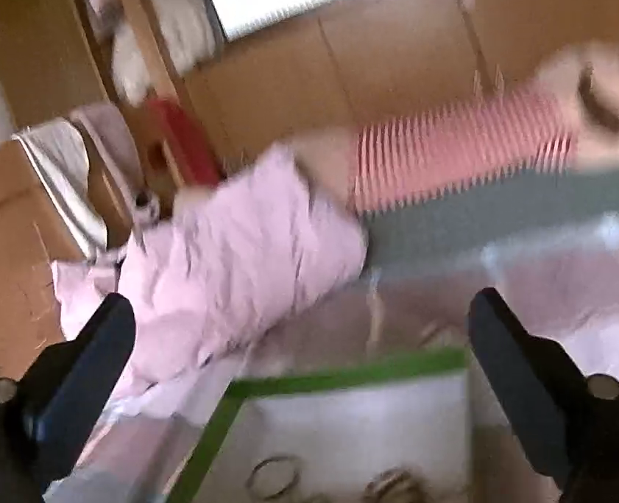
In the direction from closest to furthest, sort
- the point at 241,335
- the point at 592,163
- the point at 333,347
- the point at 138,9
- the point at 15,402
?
the point at 15,402 → the point at 333,347 → the point at 241,335 → the point at 592,163 → the point at 138,9

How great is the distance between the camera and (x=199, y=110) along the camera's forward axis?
128.5 centimetres

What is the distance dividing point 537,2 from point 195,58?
0.986m

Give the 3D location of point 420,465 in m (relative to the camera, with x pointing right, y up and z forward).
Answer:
(0.106, -0.213, 0.400)

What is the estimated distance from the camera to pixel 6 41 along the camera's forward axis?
1779mm

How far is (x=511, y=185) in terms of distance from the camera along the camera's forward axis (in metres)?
0.864

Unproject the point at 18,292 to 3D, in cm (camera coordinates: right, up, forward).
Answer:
(-49.9, -9.0, 66.7)

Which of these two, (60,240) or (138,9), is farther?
(138,9)

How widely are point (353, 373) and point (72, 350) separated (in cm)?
41.5

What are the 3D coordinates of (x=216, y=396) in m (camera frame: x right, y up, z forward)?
(-0.130, -0.210, 0.616)

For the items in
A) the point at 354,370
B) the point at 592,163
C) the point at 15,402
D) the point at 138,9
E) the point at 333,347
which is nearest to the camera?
the point at 15,402

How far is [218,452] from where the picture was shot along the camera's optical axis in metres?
0.463

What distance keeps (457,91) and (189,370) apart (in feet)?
3.067

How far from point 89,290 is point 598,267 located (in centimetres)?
80.1

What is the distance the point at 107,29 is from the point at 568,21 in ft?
4.604

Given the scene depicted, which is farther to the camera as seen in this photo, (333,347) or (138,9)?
(138,9)

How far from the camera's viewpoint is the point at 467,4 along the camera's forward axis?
0.988 m

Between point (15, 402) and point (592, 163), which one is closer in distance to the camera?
point (15, 402)

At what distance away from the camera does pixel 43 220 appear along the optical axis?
0.746m

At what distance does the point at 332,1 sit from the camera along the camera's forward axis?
3.705 ft

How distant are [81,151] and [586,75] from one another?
42.79 inches

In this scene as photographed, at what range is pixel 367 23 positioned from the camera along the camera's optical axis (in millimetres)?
1071

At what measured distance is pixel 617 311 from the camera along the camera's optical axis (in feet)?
1.459
